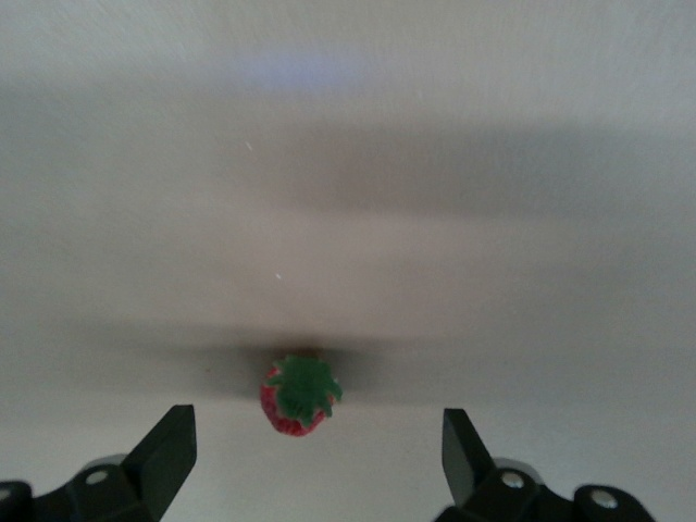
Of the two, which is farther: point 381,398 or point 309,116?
point 381,398

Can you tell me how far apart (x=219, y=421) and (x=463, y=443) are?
0.125 metres

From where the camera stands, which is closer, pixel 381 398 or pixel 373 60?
pixel 373 60

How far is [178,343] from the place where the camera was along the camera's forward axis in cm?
18.1

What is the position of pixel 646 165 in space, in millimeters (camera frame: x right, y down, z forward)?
(114, -37, 160)

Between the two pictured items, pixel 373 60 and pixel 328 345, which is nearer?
pixel 373 60

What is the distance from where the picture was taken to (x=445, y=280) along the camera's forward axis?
0.175m

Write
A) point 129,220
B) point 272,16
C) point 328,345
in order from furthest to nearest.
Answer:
point 328,345 → point 129,220 → point 272,16

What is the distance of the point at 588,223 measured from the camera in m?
0.168

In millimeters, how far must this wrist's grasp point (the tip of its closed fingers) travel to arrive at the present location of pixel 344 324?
38

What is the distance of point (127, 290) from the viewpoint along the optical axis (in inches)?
6.68

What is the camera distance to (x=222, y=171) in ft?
0.501

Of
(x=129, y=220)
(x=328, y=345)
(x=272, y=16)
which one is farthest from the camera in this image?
(x=328, y=345)

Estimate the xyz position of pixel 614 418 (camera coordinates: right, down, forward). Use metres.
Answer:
(0.134, 0.079, 0.211)

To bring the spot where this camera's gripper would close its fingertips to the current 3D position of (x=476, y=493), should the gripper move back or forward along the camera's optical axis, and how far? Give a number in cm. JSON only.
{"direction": "back", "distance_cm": 6.4}

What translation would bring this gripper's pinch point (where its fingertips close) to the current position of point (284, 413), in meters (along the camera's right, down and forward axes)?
(-0.016, 0.000, 0.003)

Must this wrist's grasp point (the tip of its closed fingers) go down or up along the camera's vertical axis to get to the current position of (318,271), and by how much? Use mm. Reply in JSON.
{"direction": "up", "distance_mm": 56}

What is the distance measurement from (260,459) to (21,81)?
0.609 ft

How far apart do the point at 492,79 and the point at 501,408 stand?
14.9cm

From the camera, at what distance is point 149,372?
0.610ft

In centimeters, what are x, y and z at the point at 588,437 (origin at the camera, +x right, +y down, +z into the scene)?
(12.3, 9.0, 21.5)

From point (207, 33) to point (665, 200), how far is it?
0.596 feet

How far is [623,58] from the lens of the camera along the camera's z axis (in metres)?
0.145

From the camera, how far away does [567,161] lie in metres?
0.158

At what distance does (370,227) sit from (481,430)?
121 millimetres

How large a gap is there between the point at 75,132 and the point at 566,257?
192mm

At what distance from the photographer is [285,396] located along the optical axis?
0.168 metres
